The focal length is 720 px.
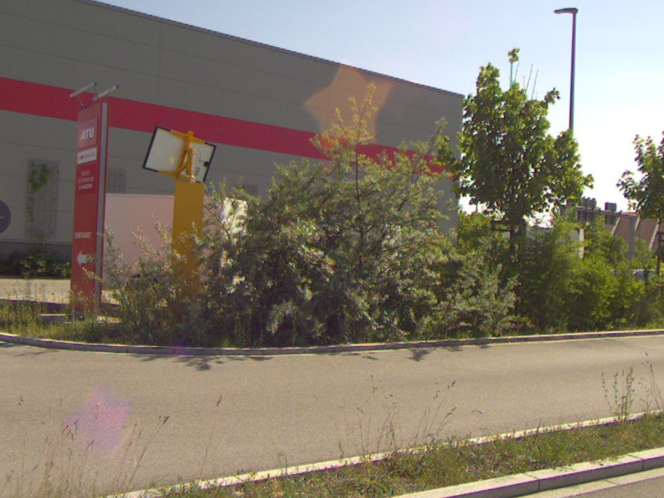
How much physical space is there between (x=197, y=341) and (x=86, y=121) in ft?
15.0

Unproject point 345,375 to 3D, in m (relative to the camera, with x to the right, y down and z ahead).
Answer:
(0.14, 1.39, 8.29)

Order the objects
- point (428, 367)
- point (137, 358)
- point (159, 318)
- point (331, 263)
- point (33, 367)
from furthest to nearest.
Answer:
point (331, 263), point (159, 318), point (428, 367), point (137, 358), point (33, 367)

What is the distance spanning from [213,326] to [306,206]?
2.52 m

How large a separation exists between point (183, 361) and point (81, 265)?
4.26 meters

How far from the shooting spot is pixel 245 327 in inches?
405

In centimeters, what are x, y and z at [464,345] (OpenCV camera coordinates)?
(194, 138, 1094)

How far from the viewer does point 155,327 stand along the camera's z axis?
1028cm

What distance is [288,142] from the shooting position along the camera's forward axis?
97.6ft

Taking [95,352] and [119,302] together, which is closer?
[95,352]

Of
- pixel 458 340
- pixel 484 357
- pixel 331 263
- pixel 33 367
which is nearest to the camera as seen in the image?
pixel 33 367

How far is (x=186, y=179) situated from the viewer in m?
11.3

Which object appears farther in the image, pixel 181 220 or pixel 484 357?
pixel 181 220

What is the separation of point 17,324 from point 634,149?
1659 centimetres

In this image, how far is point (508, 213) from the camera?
15.2 m

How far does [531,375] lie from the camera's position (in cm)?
896

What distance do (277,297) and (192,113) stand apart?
16895 millimetres

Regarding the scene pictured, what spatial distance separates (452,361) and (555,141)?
6885 millimetres

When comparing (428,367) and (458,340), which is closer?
(428,367)

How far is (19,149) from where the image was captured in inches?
889

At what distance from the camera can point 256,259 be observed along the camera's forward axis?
35.8 feet

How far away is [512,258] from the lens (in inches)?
571

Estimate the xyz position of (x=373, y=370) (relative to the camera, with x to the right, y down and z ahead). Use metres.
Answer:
(0.46, 1.37, 8.55)
